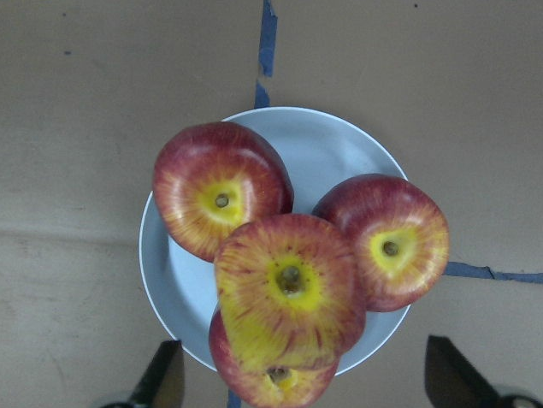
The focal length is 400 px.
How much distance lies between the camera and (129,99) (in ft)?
0.839

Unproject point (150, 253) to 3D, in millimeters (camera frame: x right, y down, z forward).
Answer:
(-77, 32, 254)

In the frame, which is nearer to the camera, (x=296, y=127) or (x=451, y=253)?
(x=296, y=127)

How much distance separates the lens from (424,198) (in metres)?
0.207

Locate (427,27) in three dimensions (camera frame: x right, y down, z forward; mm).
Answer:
(101, -114, 256)

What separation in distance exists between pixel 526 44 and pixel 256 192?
0.212 m

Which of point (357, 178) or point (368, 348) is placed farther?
point (368, 348)

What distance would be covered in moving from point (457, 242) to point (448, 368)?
170 millimetres

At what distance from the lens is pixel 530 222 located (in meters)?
0.276

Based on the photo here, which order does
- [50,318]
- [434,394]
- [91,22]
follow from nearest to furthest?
[434,394] < [91,22] < [50,318]

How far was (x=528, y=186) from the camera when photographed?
27.2cm

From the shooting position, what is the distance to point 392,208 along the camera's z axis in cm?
20.2

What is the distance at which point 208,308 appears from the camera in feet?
0.875

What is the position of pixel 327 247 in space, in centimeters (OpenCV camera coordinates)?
(2.2, 1.7, 15.5)

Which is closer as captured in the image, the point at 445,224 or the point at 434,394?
the point at 434,394

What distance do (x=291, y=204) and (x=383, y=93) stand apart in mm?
109

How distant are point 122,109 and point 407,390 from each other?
27.9 cm

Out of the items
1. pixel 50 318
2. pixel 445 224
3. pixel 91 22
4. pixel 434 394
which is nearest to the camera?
pixel 434 394

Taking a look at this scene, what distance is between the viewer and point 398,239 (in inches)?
8.11

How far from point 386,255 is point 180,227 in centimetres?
10.7

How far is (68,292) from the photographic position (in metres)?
0.270

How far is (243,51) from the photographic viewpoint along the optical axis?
25.4 cm

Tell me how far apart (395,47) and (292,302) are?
0.191 metres
